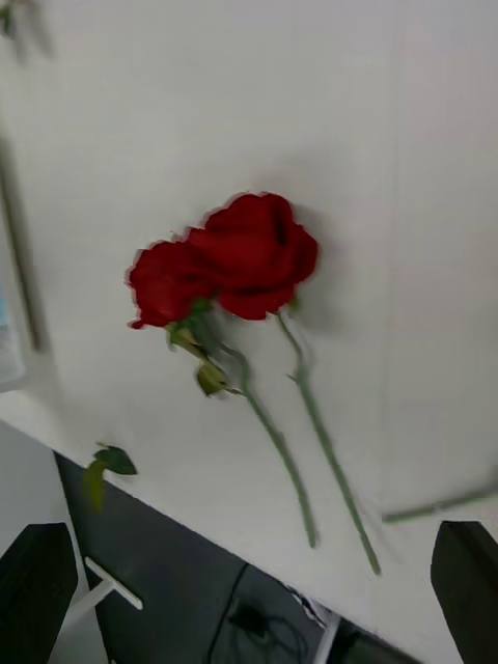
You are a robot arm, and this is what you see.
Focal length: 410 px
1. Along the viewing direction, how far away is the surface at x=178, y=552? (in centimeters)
About 207.6 cm.
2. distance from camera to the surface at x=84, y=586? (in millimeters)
About 2922 mm.
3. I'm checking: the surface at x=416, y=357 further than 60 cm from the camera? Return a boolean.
False
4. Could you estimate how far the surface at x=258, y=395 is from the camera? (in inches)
About 14.7 in.
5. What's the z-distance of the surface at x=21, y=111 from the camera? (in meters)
About 0.464 m.
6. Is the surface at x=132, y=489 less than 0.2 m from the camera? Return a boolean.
False
